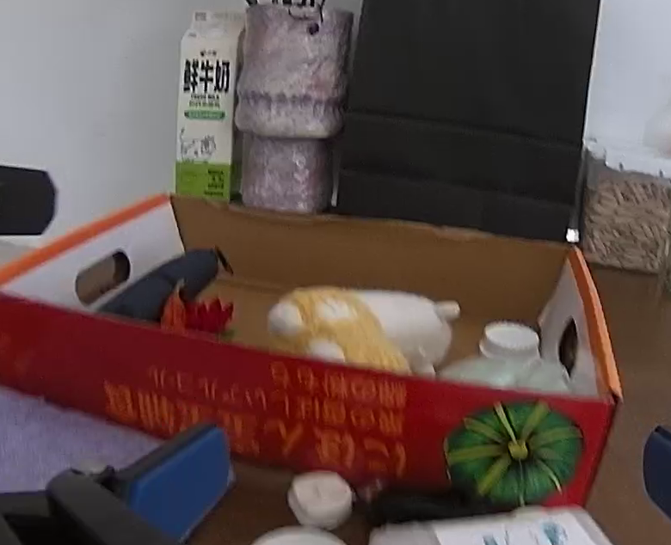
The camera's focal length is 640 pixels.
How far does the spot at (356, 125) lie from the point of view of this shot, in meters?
Looks like 0.676 m.

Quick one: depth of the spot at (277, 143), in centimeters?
71.4 cm.

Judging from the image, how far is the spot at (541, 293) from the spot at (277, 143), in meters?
About 0.374 m apart.

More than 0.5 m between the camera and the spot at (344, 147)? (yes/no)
yes

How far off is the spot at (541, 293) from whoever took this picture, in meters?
The depth is 0.458 m.

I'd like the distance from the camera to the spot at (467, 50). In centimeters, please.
I'd say 61.9 cm.

